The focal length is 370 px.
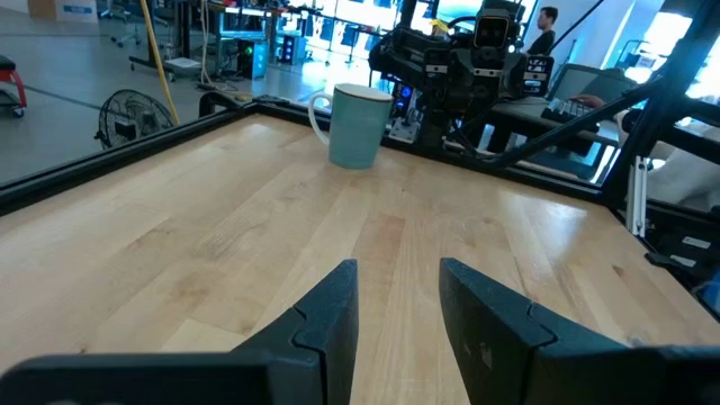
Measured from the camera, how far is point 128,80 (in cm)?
386.4

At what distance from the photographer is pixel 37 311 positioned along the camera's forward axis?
0.246 m

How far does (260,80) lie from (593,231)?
15.013ft

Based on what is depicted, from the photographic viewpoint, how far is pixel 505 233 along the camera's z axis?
1.648ft

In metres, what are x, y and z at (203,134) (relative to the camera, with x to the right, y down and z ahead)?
(-0.263, -0.119, 0.597)

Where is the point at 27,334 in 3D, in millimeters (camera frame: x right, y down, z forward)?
(-213, 81, 230)

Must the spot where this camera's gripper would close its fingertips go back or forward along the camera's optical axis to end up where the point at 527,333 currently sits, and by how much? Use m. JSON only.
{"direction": "back", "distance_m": 0.047}

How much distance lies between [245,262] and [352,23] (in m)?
4.571

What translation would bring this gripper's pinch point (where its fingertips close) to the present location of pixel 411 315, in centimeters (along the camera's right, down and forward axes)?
(3.2, 7.6, 20.8)

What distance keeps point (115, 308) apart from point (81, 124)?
3.114 m

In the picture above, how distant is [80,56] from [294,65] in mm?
2518

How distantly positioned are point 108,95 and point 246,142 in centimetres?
360.2

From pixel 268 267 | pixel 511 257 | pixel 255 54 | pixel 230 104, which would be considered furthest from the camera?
pixel 255 54

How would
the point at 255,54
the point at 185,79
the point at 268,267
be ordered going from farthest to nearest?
the point at 255,54 > the point at 185,79 > the point at 268,267

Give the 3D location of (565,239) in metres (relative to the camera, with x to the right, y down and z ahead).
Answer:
(0.294, 0.047, 0.527)

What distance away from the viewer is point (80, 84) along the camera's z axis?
3422 mm

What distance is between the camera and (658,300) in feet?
1.397

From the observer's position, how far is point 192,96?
382.8 centimetres

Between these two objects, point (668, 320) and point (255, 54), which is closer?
point (668, 320)

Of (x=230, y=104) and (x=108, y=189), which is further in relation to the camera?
(x=230, y=104)

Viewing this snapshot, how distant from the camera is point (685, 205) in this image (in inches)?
28.83

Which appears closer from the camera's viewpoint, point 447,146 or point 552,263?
point 552,263

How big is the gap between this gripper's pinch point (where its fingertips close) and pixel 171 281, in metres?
0.253

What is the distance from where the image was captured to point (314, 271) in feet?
1.131

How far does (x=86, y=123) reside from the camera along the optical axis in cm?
267.9

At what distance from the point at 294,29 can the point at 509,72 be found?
4.744 m

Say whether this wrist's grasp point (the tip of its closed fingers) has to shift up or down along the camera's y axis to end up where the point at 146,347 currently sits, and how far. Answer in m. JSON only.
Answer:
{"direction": "down", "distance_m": 0.074}
